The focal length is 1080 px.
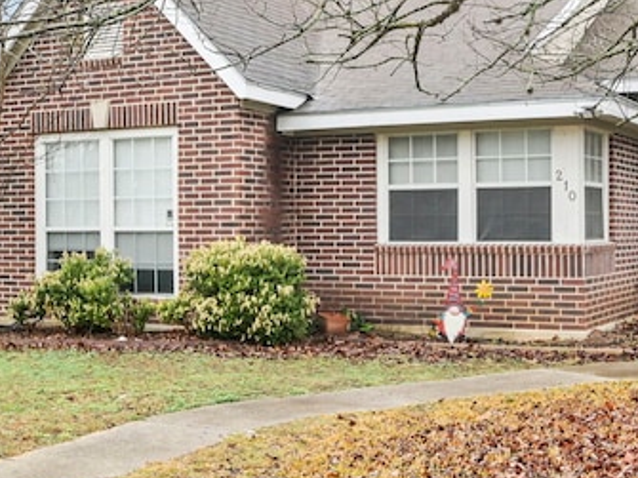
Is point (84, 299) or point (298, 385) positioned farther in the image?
point (84, 299)

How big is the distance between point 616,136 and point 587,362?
4012mm

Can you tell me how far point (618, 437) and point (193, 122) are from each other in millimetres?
8071

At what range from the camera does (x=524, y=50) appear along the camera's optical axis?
6569 millimetres

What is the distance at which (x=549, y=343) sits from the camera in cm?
1259

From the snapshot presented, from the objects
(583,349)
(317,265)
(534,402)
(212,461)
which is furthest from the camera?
(317,265)

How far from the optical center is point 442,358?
459 inches

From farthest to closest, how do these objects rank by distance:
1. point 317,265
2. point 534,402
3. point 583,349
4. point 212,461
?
1. point 317,265
2. point 583,349
3. point 534,402
4. point 212,461

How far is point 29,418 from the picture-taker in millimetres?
8582

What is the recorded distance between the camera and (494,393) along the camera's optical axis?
935cm

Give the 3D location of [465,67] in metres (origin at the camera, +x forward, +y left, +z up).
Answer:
(13.75, -1.88, 2.20)

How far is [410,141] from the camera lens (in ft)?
45.3

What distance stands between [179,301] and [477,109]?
433 centimetres

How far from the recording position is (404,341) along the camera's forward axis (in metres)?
13.0

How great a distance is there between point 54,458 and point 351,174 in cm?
763

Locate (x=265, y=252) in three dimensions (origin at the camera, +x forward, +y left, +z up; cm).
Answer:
(1281, 63, -16)

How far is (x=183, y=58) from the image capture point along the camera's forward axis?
45.7 ft

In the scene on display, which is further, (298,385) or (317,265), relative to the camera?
(317,265)

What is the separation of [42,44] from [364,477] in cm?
1040

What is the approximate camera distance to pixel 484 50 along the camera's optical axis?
1441 cm

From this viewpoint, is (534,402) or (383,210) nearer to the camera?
(534,402)

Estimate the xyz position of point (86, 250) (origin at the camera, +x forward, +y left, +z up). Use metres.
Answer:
(14.84, 3.16, -0.15)

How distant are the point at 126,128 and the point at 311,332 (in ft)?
12.1
